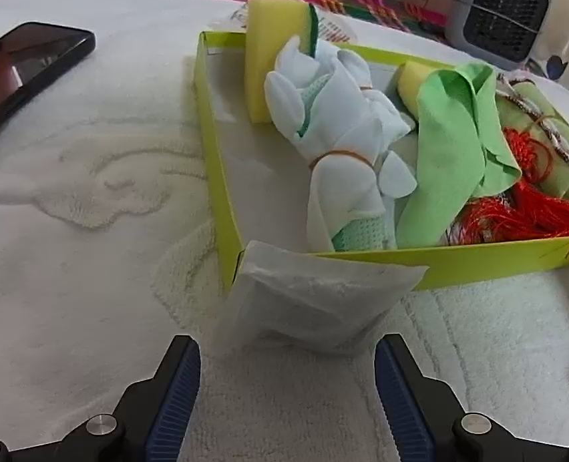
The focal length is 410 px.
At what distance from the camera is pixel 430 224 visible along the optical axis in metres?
0.169

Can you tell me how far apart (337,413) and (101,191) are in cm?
12.8

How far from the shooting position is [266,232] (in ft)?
0.544

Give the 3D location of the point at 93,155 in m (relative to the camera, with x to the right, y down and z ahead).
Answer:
(-0.088, -0.035, 0.173)

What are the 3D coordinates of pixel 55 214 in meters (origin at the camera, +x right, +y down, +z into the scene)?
(-0.093, -0.007, 0.149)

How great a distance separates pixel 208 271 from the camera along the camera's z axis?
0.152 m

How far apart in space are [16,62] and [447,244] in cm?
25.1

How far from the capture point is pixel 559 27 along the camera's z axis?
1.563ft

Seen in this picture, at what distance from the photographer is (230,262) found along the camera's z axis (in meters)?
0.131

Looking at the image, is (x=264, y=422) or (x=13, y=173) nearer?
(x=264, y=422)

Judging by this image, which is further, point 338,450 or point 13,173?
point 13,173

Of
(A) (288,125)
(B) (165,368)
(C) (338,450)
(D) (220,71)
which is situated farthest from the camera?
(D) (220,71)

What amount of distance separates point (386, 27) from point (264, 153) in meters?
0.285

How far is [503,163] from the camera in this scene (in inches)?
7.87

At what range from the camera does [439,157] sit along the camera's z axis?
0.171 meters

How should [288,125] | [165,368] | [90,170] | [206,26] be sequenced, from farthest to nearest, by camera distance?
[206,26] > [90,170] > [288,125] > [165,368]

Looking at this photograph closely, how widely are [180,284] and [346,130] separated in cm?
8.2

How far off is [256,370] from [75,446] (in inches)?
2.90

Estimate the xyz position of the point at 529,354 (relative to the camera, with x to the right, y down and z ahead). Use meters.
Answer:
(0.114, 0.057, 0.161)

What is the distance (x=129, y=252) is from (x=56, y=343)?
1.77 inches

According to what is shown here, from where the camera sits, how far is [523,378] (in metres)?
0.152

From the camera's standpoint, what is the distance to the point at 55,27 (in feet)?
0.690

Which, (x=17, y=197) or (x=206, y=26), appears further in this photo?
(x=206, y=26)
